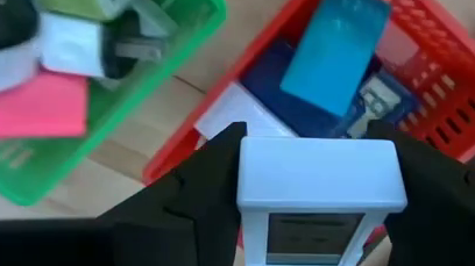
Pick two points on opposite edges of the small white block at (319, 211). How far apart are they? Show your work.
Actual size ≈ 3.4 cm
Endpoints: (238, 210), (392, 212)
Apparent size = √((392 − 238)² + (212 − 210)²) = 154 px
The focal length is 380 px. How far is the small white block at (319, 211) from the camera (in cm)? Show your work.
Distance from the camera = focal length × actual size ÷ apparent size = 380 × 3.4 ÷ 154 = 8.4 cm
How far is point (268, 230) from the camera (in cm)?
9.3
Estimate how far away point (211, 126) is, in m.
0.208
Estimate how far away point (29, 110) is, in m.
0.182
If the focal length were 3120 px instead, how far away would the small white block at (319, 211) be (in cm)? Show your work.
Distance from the camera = focal length × actual size ÷ apparent size = 3120 × 3.4 ÷ 154 = 68.9 cm
